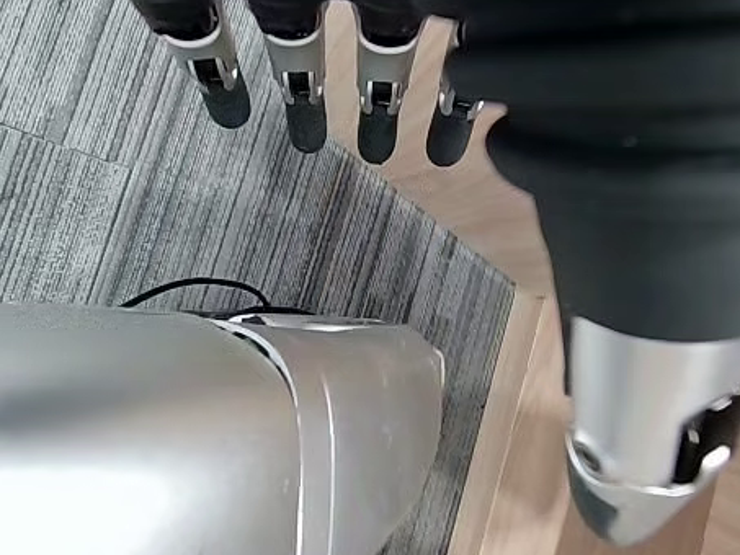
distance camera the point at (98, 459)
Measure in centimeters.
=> Approximately 9.3 cm
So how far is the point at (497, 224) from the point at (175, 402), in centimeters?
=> Approximately 48.1 cm
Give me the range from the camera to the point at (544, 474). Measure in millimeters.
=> Approximately 664 mm
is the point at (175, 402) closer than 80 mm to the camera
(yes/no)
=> No
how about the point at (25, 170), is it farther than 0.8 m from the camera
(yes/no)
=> No
